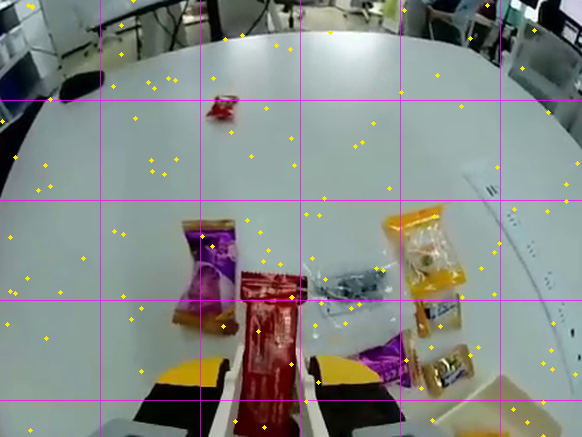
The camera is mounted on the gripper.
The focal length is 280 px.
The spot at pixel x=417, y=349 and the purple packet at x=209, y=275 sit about 0.154 m from each other.
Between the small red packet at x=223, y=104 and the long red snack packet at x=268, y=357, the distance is 0.273 m.
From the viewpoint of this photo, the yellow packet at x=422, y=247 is 0.195 m away.
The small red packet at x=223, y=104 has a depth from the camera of 0.298 m.
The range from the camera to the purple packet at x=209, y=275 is 0.173 m.
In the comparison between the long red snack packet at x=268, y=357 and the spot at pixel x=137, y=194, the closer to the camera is the long red snack packet at x=268, y=357.
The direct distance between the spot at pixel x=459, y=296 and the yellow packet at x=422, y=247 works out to 0.055 m.
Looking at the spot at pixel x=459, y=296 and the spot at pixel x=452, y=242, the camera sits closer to the spot at pixel x=459, y=296.
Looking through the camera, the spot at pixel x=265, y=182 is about 0.245 m away.
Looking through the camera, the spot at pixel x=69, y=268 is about 0.182 m away.
